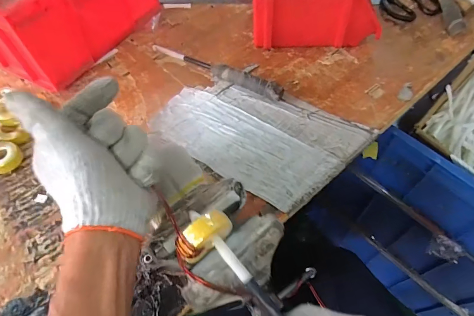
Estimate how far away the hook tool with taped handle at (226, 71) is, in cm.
55.5
